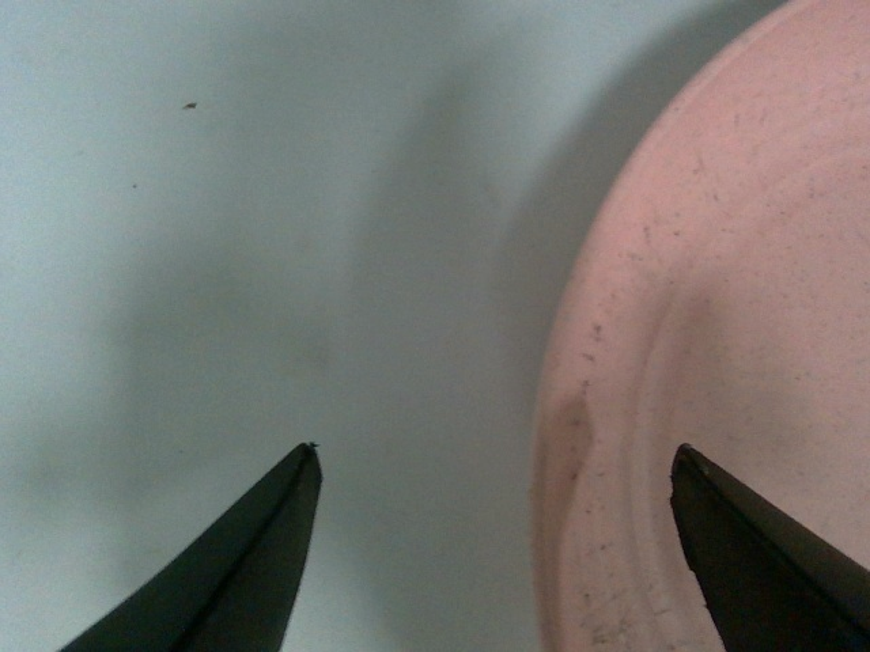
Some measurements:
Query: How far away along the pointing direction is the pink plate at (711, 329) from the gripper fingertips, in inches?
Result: 1.0 inches
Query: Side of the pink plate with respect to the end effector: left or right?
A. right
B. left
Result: A.
